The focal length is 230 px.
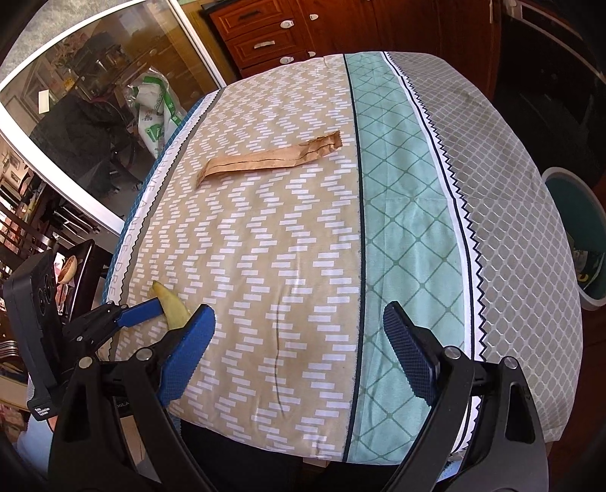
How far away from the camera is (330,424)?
123 millimetres

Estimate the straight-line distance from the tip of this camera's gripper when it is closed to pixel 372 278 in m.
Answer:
0.063

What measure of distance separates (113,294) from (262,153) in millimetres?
283

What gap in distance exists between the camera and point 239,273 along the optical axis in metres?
0.198

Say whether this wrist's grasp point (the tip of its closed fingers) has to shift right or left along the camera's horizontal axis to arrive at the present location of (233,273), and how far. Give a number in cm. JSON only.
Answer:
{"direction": "left", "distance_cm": 6.0}

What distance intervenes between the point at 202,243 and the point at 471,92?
0.424m

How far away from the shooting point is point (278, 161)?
24.3 centimetres

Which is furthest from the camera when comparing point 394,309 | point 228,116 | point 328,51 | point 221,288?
point 328,51

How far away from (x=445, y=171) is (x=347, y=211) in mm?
108

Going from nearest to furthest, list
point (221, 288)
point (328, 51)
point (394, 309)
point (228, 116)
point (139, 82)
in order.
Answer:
point (394, 309) < point (221, 288) < point (228, 116) < point (139, 82) < point (328, 51)

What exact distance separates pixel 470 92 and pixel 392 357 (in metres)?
0.366

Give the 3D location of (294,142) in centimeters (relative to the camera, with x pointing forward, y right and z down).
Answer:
(26.0, -0.7, -12.1)

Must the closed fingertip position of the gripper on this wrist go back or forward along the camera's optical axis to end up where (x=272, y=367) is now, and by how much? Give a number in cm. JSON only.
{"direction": "forward", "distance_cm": 2.5}

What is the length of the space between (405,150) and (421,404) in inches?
8.85

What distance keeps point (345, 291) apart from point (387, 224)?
6.4 centimetres

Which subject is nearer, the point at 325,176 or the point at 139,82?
the point at 325,176

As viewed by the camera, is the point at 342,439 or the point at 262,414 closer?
the point at 342,439

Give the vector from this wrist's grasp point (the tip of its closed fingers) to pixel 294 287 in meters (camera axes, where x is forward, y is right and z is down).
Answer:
(0.049, -0.005, -0.003)

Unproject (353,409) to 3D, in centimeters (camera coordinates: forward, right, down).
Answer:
(12.5, 3.6, 11.1)

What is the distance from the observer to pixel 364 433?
4.46 inches

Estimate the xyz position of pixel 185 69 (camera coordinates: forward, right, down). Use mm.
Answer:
(730, -515, -787)

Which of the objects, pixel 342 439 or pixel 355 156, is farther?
pixel 355 156

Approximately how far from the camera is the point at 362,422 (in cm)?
11.8

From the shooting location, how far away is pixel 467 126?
19.8 cm

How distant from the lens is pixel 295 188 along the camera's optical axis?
0.735 feet

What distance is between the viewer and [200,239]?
233mm

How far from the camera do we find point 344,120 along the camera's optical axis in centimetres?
25.8
